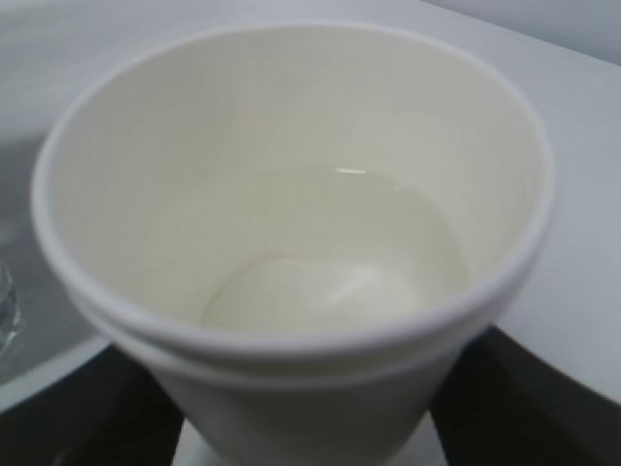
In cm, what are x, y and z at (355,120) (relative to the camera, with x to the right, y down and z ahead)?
(1.0, -2.1, 10.7)

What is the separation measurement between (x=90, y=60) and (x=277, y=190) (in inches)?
11.74

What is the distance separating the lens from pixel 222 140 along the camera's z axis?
10.7 cm

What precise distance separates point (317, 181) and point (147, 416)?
65mm

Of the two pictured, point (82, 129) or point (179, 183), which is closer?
point (82, 129)

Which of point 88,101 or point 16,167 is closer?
point 88,101

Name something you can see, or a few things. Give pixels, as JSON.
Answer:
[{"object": "cup", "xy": [292, 380]}]

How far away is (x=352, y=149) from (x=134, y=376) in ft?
0.217

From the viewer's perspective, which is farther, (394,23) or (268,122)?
(394,23)

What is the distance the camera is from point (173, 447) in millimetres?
100

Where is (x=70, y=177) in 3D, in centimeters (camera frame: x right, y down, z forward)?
(-3.6, -0.6, 7.1)

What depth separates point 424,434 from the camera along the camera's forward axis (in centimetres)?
13.7

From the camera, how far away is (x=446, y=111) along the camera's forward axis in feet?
0.304

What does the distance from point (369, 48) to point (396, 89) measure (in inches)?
0.39

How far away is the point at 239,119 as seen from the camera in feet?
0.347

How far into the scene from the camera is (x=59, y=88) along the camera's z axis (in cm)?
31.6

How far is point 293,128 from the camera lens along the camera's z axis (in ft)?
0.364

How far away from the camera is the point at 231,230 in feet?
0.407
